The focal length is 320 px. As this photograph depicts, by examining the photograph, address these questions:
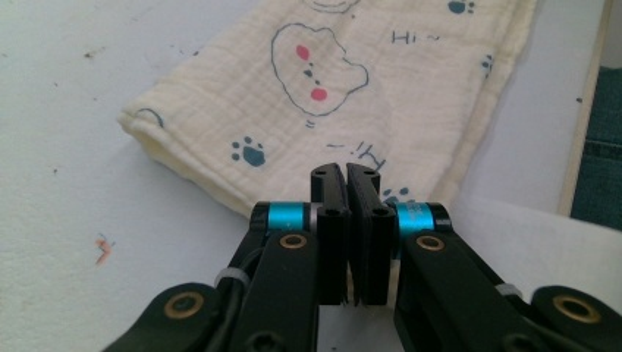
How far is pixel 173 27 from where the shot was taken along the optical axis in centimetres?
21.0

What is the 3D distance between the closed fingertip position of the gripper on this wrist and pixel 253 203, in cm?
3.1

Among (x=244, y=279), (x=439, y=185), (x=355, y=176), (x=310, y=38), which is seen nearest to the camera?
(x=244, y=279)

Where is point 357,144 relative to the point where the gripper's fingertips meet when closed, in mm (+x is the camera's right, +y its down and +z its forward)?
(10, -21, 23)

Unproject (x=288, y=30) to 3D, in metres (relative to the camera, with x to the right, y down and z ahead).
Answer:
(-0.013, -0.080, 0.174)

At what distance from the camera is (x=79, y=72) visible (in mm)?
190

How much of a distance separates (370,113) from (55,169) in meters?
0.153

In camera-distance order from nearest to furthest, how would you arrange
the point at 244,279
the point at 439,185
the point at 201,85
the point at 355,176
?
1. the point at 244,279
2. the point at 355,176
3. the point at 439,185
4. the point at 201,85

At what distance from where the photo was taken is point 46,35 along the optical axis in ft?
0.702

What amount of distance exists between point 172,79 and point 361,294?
0.410ft

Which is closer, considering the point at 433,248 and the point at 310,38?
the point at 433,248

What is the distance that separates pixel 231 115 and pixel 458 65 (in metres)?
0.122

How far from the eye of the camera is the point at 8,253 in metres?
0.127

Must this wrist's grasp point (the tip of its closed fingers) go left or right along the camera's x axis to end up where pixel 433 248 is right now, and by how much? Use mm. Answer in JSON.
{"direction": "right", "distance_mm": 17}

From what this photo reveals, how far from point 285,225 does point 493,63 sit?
15.9 cm

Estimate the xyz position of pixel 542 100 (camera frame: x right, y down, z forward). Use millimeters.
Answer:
(116, -38, 158)

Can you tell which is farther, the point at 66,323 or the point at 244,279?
the point at 66,323

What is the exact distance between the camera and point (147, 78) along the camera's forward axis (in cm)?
18.2

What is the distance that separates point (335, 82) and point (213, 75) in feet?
0.201

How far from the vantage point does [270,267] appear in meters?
0.062

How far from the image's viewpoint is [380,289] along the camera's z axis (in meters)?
0.081

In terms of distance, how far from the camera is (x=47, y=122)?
16.8 centimetres

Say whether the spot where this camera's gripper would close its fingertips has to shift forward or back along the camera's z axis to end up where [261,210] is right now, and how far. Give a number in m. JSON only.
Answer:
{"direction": "back", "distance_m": 0.028}

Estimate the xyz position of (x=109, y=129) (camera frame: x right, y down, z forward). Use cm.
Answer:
(-10.3, -2.4, 16.2)

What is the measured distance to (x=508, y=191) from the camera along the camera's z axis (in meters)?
0.132

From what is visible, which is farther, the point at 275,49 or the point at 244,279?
the point at 275,49
